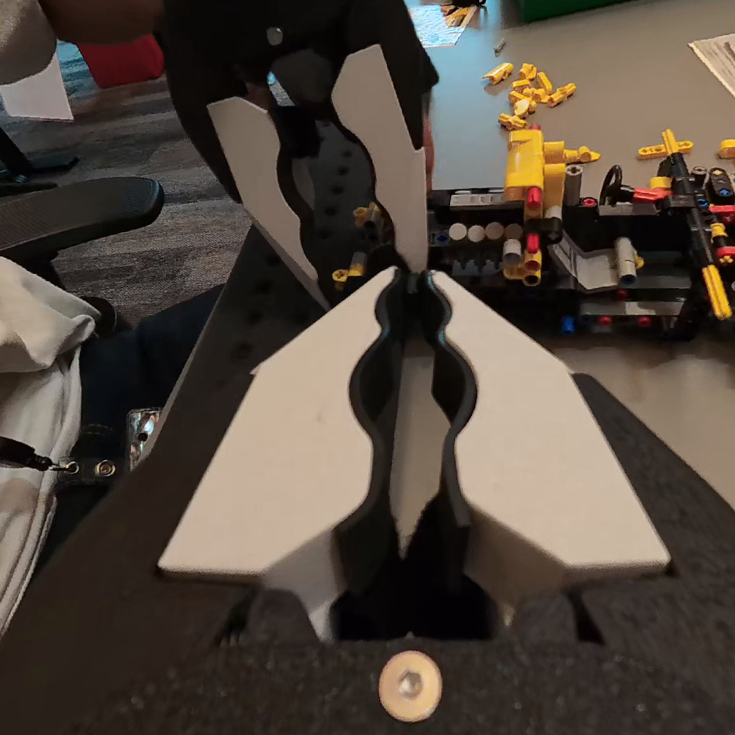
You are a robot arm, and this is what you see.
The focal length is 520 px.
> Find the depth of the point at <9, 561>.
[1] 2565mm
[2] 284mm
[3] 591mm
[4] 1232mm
[2] 284mm
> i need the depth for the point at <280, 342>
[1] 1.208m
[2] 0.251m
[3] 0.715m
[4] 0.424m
[2] 0.251m
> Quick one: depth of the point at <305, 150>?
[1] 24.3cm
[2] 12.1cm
[1] 24.3cm
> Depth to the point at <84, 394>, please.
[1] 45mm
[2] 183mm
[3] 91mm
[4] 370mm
[4] 370mm
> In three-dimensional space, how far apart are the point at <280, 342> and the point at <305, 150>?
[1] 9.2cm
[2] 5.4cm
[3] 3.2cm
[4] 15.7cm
[1] 9.2cm
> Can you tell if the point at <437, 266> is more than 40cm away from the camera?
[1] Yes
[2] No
[2] No
